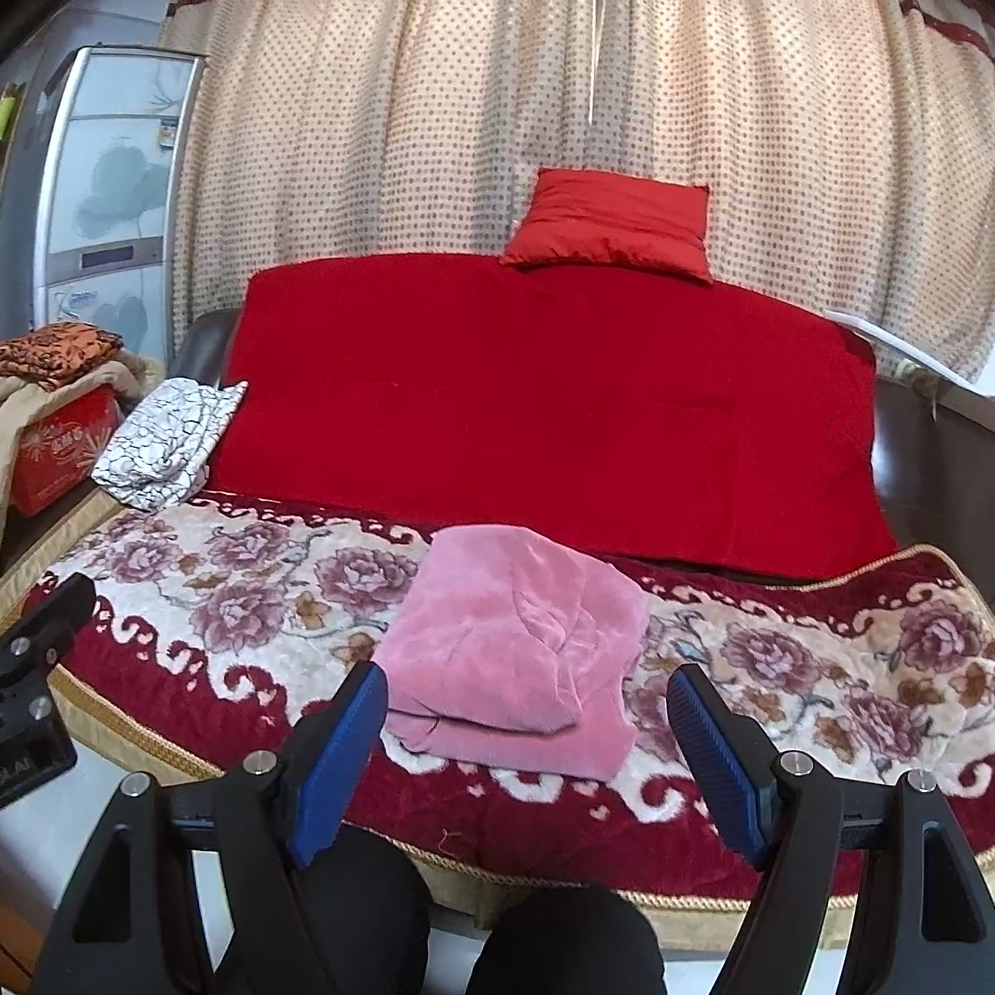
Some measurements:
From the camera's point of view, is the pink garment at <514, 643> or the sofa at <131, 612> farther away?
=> sofa
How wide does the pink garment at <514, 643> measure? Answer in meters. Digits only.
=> 0.225
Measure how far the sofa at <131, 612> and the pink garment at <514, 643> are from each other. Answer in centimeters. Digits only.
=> 51.4
